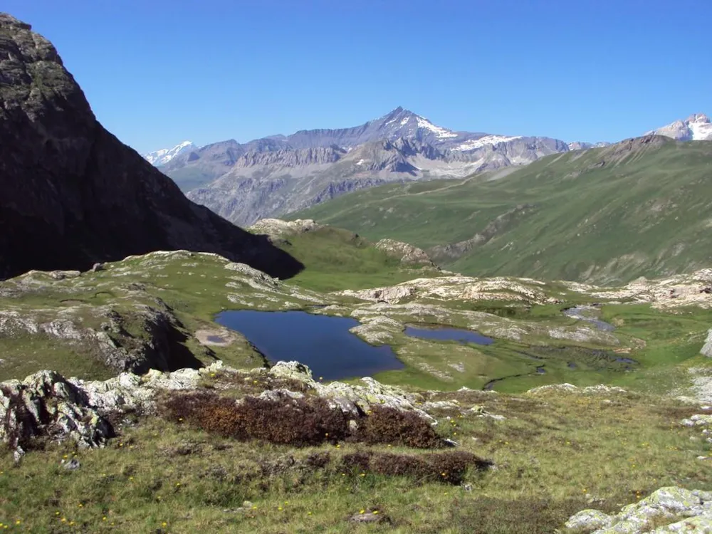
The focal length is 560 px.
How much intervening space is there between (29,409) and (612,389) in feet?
214

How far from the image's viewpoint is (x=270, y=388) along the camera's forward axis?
135ft

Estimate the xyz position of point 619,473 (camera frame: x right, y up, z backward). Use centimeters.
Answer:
(1547, -1209, -3306)

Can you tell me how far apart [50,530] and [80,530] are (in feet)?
3.57

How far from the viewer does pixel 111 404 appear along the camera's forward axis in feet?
110

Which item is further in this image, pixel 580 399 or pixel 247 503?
pixel 580 399

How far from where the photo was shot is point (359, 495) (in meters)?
28.0

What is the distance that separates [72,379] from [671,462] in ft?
130

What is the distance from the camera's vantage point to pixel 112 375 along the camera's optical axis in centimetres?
7031

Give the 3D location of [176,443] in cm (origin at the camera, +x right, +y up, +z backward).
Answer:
(-968, -953, -3048)

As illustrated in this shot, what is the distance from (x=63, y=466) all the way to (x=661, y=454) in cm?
3665

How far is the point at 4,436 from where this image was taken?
28.2m

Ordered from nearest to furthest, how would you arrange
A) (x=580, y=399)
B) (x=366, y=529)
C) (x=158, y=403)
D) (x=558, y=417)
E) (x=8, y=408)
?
(x=366, y=529)
(x=8, y=408)
(x=158, y=403)
(x=558, y=417)
(x=580, y=399)

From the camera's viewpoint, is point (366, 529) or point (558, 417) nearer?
point (366, 529)

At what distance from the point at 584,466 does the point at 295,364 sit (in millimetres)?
27493

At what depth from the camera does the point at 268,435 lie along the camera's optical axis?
107ft

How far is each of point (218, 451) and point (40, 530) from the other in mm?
9582

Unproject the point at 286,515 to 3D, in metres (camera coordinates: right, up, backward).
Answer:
(-3.09, -11.05, -25.11)

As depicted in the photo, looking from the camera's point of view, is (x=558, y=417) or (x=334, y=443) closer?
(x=334, y=443)

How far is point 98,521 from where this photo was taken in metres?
23.7

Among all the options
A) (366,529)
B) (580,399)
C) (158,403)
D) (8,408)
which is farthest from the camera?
(580,399)

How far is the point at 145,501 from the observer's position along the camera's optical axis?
25.5 metres

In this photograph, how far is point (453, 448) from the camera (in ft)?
117
